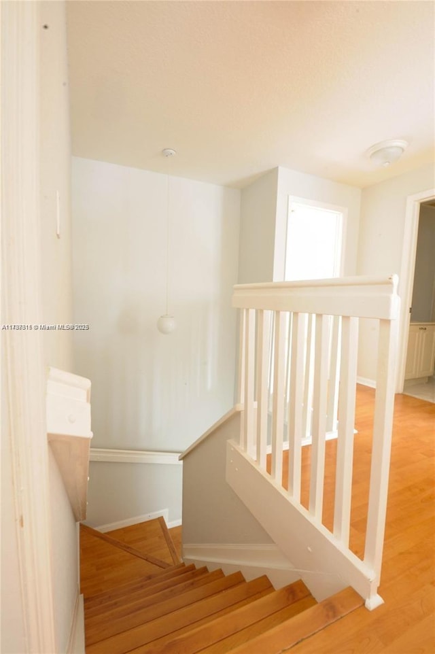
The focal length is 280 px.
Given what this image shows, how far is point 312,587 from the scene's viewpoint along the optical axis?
3.74ft

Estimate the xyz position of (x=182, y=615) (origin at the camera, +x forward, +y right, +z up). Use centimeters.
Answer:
(129, -16, -131)

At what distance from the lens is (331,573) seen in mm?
1051

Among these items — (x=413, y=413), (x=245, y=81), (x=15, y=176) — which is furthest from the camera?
(x=413, y=413)

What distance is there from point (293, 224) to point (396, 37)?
5.22 feet

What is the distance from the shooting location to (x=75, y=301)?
8.90 ft

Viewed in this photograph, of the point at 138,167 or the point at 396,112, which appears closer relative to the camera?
the point at 396,112

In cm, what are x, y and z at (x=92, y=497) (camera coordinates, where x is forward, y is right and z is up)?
(298, -131, -179)

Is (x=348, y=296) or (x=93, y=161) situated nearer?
(x=348, y=296)

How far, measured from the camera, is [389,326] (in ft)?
2.77

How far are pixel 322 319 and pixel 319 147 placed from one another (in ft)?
6.30

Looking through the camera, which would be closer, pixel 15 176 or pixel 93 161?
pixel 15 176

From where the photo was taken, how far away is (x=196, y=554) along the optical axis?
2162 mm

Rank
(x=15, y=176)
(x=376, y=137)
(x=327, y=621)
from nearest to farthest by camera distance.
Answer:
(x=15, y=176), (x=327, y=621), (x=376, y=137)

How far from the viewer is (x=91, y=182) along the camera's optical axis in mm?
2678

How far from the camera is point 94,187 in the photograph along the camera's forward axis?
269 centimetres

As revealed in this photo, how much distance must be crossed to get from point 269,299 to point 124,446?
2506 millimetres

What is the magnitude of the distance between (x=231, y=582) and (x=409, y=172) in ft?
12.1

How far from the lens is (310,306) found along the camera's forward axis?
3.67ft

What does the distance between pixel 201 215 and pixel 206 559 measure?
10.2ft

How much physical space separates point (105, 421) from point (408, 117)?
11.8 ft

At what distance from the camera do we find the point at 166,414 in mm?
3205

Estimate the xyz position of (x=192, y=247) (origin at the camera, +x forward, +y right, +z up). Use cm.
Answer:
(314, -28, 89)
